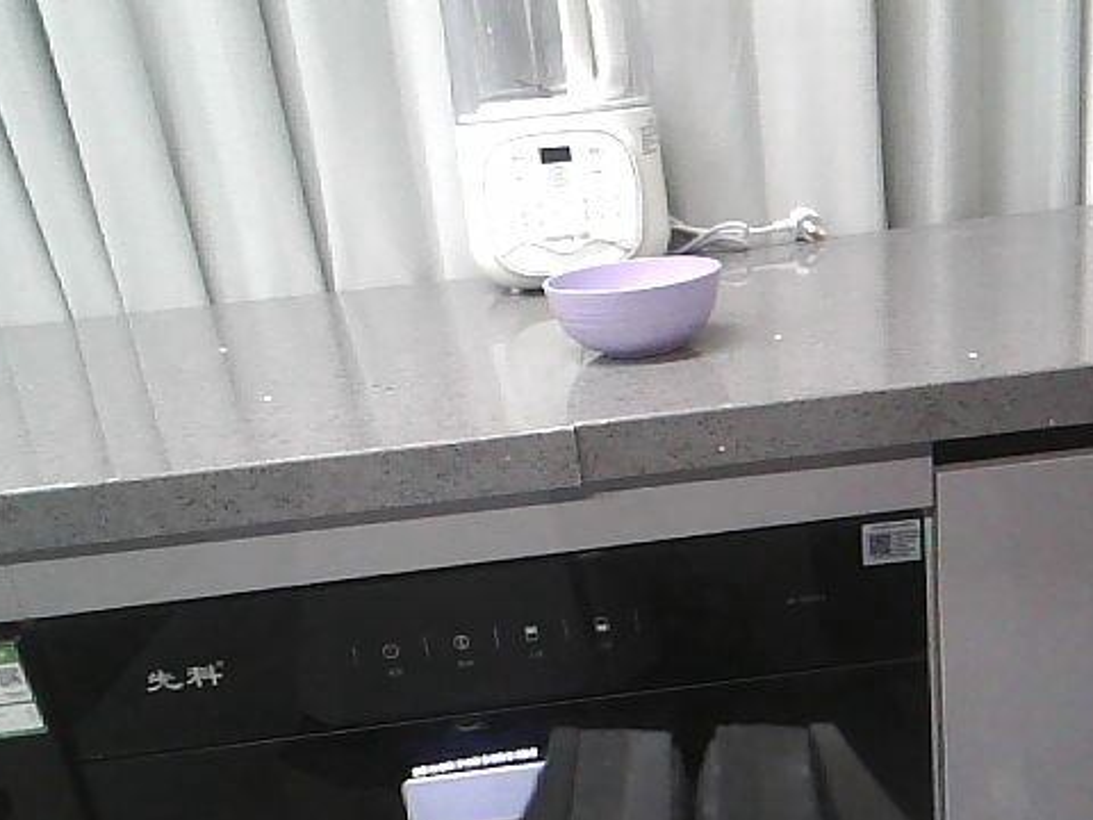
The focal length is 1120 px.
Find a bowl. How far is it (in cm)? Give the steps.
Location: (638, 306)
Edges: (559, 321), (716, 294)
Apparent span = √((716 − 559)² + (321 − 294)²) = 159 px
True span ≈ 11.6 cm
Depth = focal length × true span ÷ apparent span = 1120 × 11.6 ÷ 159 = 81.7 cm
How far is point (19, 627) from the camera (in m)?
0.732
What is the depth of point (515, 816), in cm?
79.3
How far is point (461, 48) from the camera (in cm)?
118.9
